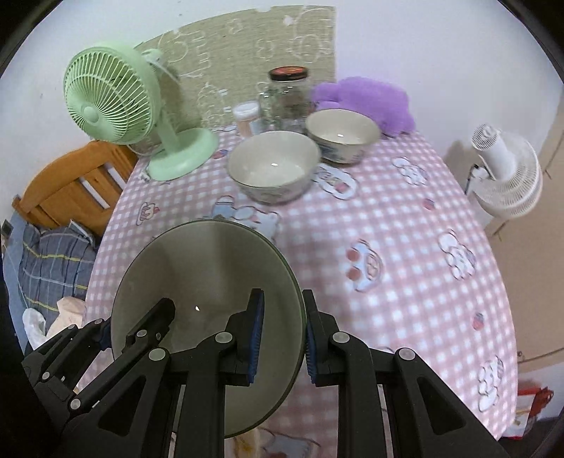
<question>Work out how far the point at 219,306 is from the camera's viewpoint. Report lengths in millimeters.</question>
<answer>152 millimeters</answer>
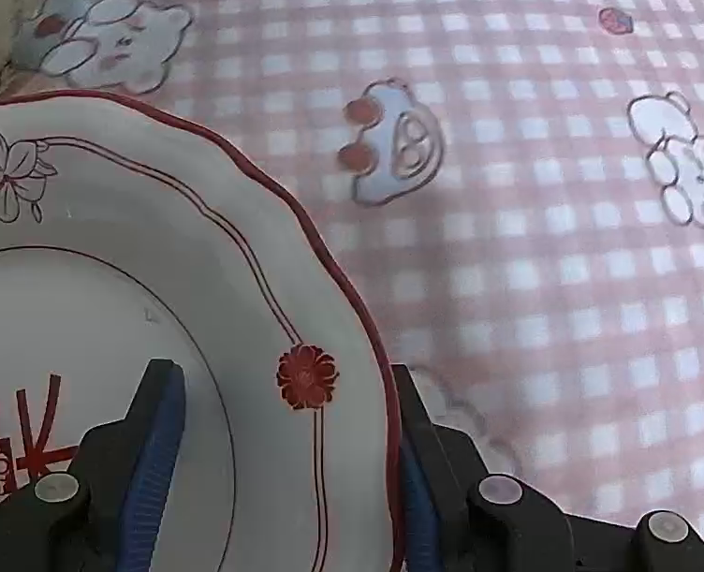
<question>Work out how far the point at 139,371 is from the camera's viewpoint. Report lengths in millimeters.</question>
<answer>123 millimeters</answer>
